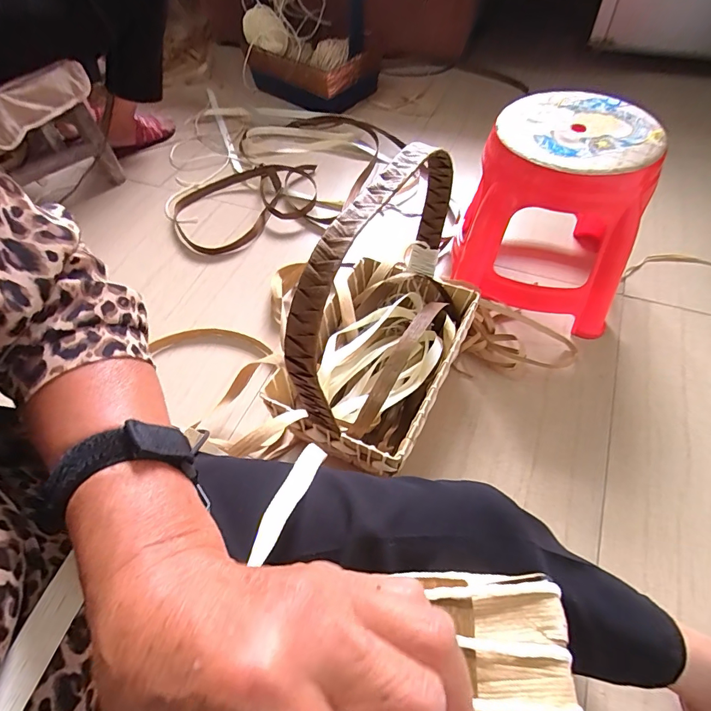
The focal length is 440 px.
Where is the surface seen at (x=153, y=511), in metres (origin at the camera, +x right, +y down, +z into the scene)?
(-0.087, 0.067, 0.189)

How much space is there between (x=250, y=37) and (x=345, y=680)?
1.72 meters

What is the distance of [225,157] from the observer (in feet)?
4.19

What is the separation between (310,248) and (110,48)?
0.70 metres

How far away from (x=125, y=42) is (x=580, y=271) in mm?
1222

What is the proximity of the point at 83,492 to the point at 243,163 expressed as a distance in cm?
125.7

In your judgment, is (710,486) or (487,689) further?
(710,486)

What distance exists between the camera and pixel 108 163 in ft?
3.98

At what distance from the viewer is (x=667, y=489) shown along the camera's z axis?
690 millimetres

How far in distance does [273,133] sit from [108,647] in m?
1.47

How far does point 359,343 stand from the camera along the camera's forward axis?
2.336ft

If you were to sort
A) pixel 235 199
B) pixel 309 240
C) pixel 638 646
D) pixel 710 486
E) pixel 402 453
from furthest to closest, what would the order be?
1. pixel 235 199
2. pixel 309 240
3. pixel 710 486
4. pixel 402 453
5. pixel 638 646

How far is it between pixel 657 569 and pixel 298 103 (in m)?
1.54

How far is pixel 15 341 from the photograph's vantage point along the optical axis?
0.754 feet

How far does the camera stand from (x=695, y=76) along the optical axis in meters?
1.54

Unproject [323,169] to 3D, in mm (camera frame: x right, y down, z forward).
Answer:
(-93, -540, 1266)

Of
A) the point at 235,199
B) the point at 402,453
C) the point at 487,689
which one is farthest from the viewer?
the point at 235,199

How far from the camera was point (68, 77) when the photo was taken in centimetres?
101.0

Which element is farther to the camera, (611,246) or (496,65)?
(496,65)

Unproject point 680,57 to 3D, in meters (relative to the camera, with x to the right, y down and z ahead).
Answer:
(1.160, -1.064, 1.558)

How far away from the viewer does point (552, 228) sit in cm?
101.2

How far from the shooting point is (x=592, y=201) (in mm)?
670

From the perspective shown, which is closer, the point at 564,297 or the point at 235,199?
the point at 564,297
